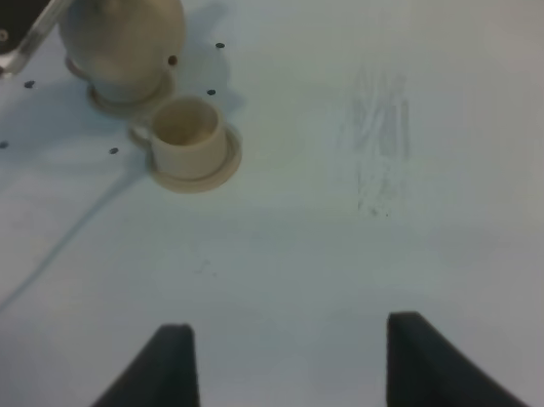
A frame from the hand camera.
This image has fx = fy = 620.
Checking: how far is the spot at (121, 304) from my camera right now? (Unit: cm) Close to 41.9 cm.
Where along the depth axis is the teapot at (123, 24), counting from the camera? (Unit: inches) That's 17.6 in.
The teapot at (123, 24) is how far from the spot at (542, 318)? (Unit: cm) Close to 34.9 cm.
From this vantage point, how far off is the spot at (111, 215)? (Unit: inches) 18.4 in, roughly.
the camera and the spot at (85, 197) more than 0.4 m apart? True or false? True.
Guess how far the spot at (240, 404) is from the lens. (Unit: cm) 37.4 cm or so.
